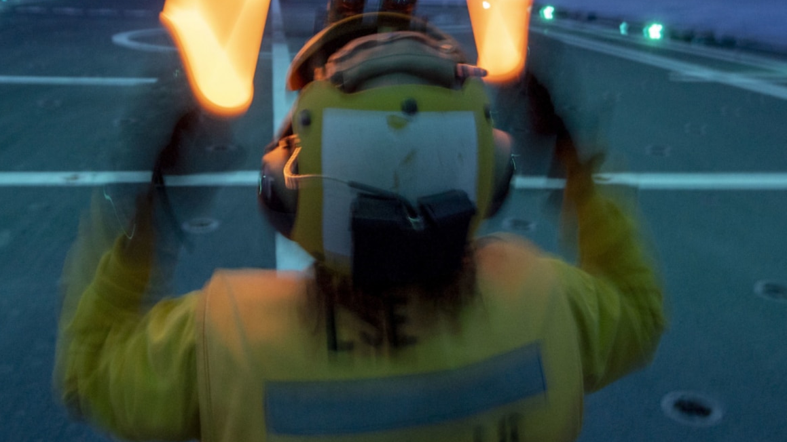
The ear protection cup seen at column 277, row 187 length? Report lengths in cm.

10.5 cm

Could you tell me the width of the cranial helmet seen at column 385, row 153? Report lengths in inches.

9.8 in

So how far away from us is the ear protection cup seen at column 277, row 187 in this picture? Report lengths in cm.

109.1 cm

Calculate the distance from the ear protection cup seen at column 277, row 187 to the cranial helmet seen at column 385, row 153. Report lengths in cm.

16.1 cm

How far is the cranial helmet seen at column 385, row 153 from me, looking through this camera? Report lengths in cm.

98.6 cm

